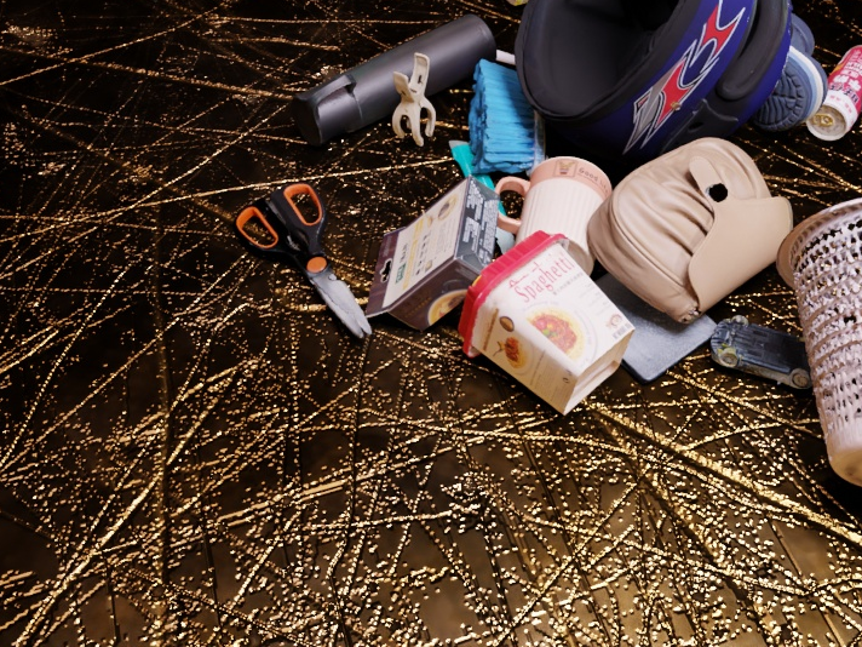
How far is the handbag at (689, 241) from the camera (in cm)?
105.5
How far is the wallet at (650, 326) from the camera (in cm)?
104.3
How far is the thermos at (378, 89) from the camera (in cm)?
125.0
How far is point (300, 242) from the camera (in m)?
1.058
